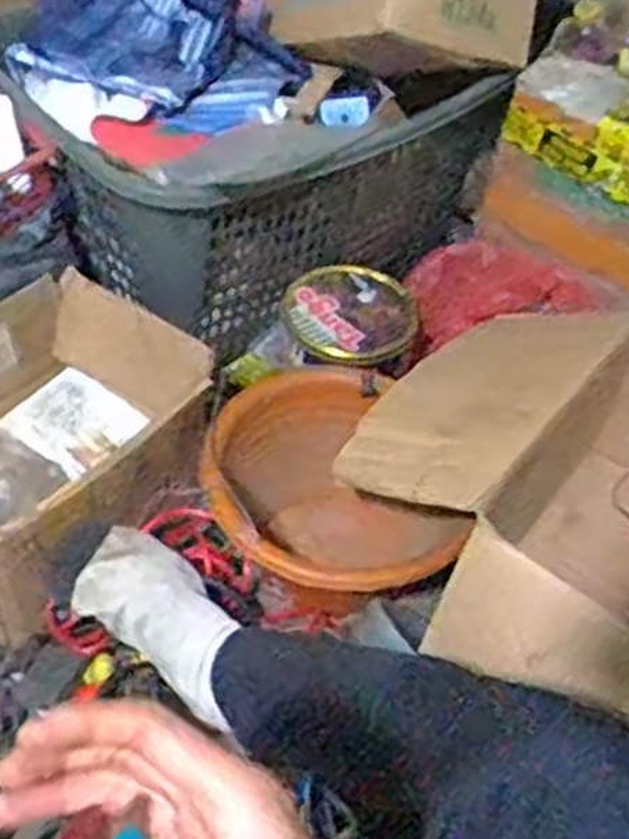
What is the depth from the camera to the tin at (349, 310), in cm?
109.4
